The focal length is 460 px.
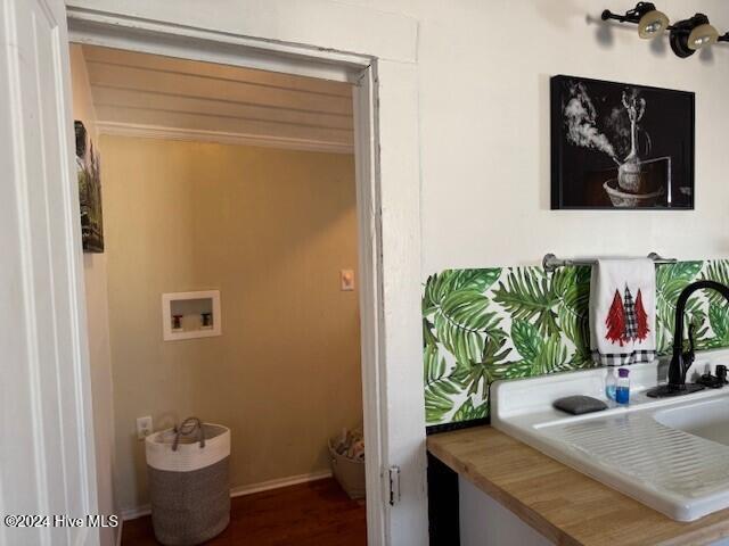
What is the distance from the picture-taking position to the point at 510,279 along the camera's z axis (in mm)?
1230

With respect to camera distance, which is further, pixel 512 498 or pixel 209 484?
pixel 209 484

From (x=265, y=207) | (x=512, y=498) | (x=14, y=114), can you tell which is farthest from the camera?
(x=265, y=207)

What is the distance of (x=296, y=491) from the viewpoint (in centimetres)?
262

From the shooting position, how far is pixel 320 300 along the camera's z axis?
8.91 feet

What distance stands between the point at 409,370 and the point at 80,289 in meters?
0.71

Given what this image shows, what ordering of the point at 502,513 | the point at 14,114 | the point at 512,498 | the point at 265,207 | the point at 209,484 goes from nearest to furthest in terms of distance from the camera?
the point at 14,114 → the point at 512,498 → the point at 502,513 → the point at 209,484 → the point at 265,207

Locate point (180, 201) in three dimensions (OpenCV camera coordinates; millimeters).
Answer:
(-952, -369, 2396)

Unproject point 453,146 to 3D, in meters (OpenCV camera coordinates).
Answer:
(0.22, -0.32, 1.16)

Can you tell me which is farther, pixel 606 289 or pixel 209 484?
pixel 209 484

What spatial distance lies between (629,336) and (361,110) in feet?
3.14

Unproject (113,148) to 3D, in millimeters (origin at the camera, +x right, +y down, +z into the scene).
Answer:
(-1221, -606, 2250)

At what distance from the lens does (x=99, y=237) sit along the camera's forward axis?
1.82 m

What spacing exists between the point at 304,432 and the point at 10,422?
2373 millimetres

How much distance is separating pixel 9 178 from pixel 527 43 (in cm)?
121

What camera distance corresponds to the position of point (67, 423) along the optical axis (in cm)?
70

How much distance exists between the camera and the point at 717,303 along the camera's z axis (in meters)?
1.52

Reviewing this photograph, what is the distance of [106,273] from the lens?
2.26 meters

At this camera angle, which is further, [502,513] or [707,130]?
[707,130]

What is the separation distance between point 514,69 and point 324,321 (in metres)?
1.83

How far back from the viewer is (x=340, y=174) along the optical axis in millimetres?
2727

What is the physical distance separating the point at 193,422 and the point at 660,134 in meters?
2.30

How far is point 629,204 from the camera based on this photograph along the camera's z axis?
4.40 feet
